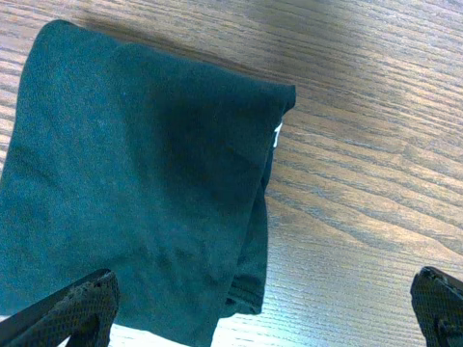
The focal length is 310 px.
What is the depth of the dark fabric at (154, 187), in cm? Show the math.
Real size ~ 15.1 cm
Edge pixels: (5, 163), (265, 205)
Apparent size = sqrt((265 - 5)**2 + (205 - 163)**2) = 263 px
Depth = focal length * real size / apparent size = 310 * 15.1 / 263 = 17.8 cm
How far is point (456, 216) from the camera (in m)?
0.23
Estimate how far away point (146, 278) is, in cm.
18.8
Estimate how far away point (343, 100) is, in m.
0.23
